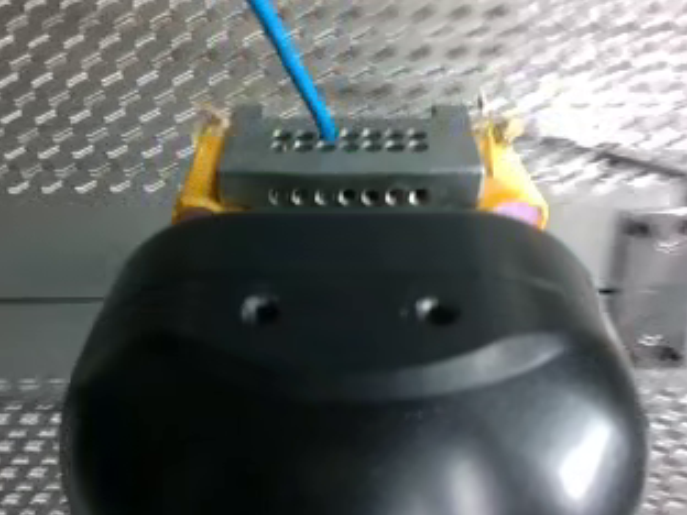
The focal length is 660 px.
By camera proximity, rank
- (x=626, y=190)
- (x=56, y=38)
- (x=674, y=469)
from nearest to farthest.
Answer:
(x=56, y=38) → (x=626, y=190) → (x=674, y=469)

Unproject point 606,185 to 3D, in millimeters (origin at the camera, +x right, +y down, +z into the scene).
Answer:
(156, -42, 398)

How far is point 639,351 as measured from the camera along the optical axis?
0.418m

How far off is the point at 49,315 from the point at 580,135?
34.1cm

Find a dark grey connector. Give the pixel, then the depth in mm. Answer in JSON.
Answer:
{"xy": [344, 179], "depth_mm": 120}

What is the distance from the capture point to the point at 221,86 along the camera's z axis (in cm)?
38.2

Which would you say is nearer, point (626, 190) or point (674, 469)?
point (626, 190)

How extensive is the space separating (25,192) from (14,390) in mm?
130

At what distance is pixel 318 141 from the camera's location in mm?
126

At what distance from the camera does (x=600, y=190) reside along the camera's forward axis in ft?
1.306

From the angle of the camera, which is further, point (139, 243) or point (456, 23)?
point (139, 243)

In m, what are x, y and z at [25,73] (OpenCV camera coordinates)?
(-0.183, -0.106, 0.379)

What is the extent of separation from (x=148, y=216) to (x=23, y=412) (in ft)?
0.517

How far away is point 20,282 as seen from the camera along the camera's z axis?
1.332 feet

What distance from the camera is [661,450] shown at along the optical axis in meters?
0.438

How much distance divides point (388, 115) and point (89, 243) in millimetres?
197

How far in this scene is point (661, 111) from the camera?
38.8 cm

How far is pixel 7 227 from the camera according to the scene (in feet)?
1.307

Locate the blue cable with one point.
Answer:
(291, 62)
